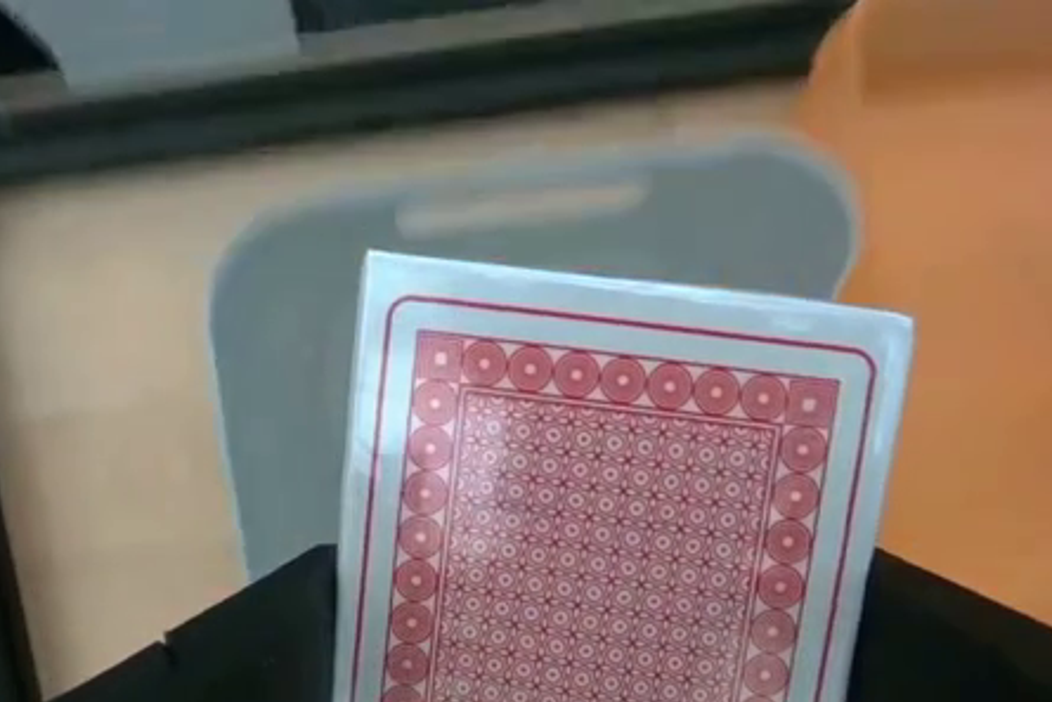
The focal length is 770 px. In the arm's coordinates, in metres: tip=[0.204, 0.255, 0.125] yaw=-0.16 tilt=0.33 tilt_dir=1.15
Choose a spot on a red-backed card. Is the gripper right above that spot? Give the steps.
Red-backed card: at (625, 436)
Going straight down, the gripper lands at: (582, 566)
Gap right in the picture ≈ 0.001 m
Gap up in the picture ≈ 0.019 m
Picture right, in the arm's axes = (cos(yaw), sin(yaw)) = (cos(-0.16), sin(-0.16)) = (0.987, -0.159)
Picture up, in the arm's axes = (-sin(yaw), cos(yaw)) = (0.159, 0.987)
Move = gap right × picture right + gap up × picture up = 0.001 × (0.987, -0.159) + 0.019 × (0.159, 0.987) = (0.004, 0.019) m
Goal = tip + move = (0.204, 0.255) + (0.004, 0.019) = (0.208, 0.274) m
Distance to move = √(0.004² + 0.019²) = 0.019 m
Lined up (within 0.02 m)? 0.019 < 0.02, so yes
